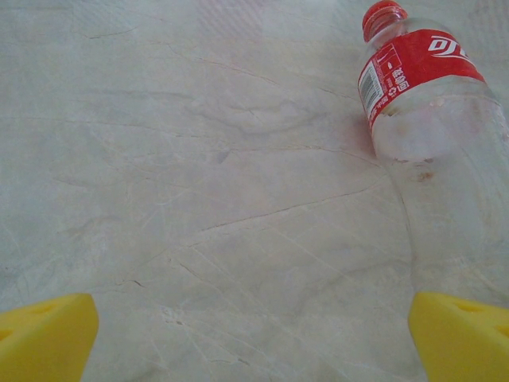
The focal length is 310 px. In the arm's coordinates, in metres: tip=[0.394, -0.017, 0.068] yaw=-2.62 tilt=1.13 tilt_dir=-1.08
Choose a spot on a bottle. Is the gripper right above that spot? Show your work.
Bottle: pixel (439, 125)
Where the gripper would land: (244, 348)
Error right in the picture ≈ 0.094 m
Error up in the picture ≈ 0.091 m
Picture right, in the arm's axes = (cos(yaw), sin(yaw)) = (cos(-2.62), sin(-2.62)) = (-0.867, -0.498)
Picture up, in the arm's axes = (-sin(yaw), cos(yaw)) = (0.498, -0.867)
Move = error right × picture right + error up × picture up = 0.094 × (-0.867, -0.498) + 0.091 × (0.498, -0.867) = (-0.036, -0.126) m
New position = tip + move = (0.394, -0.017) + (-0.036, -0.126) = (0.358, -0.143) m
Distance to move = √((-0.036)² + (-0.126)²) = 0.131 m
Lined up (within 0.02 m)? 0.131 ≥ 0.02, so no
